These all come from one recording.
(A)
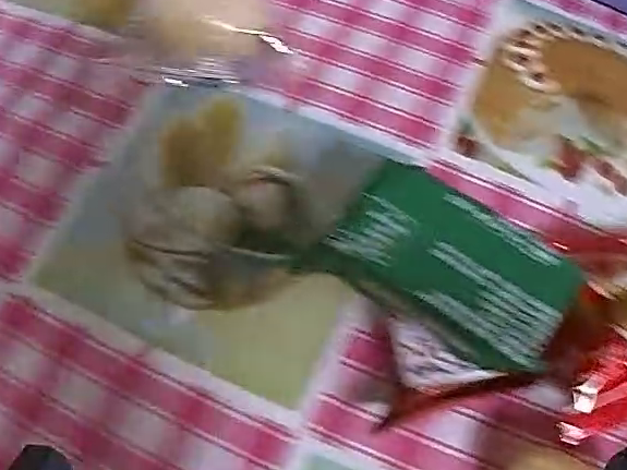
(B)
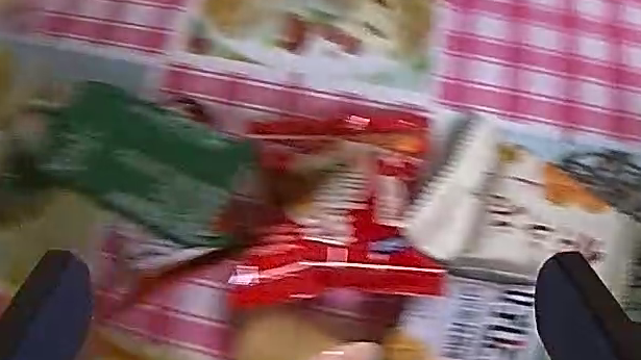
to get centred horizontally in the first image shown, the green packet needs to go left.
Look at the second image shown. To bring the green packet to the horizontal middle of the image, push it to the right.
